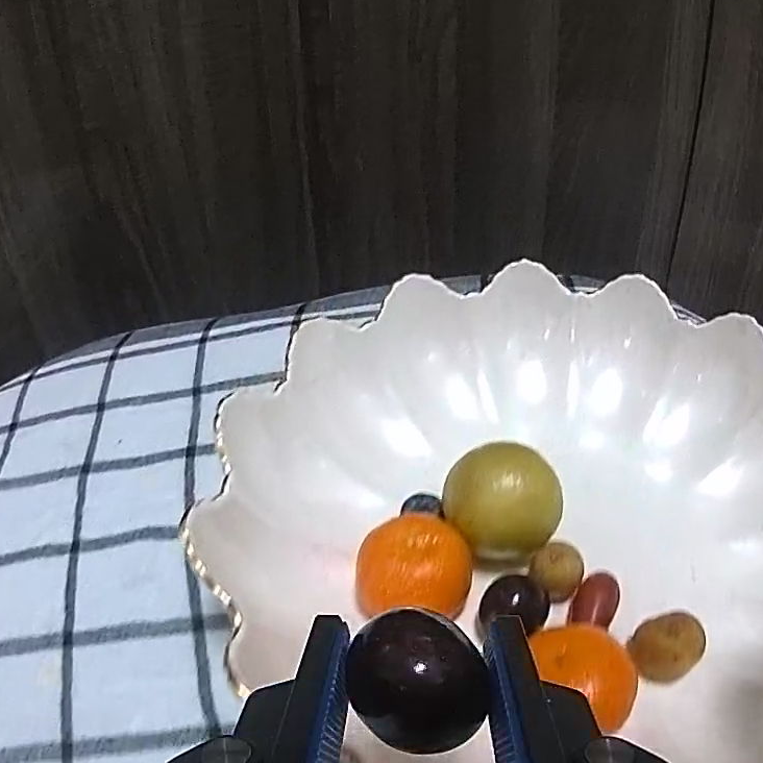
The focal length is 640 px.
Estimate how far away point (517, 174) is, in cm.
50.0
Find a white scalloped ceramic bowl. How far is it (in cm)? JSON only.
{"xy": [682, 386], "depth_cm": 30.9}
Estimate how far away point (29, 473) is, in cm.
31.4
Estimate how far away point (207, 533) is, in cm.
21.3
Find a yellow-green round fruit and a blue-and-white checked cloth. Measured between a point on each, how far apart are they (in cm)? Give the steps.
Yellow-green round fruit: at (506, 497), depth ≈ 24.3 cm
Blue-and-white checked cloth: at (27, 555), depth ≈ 27.6 cm
Difference across the image ≈ 22.9 cm
Depth difference = 27.6 - 24.3 = 3.3 cm
Total distance = √(difference across the image² + depth difference²) = √(22.9² + 3.3²) = 23.1 cm
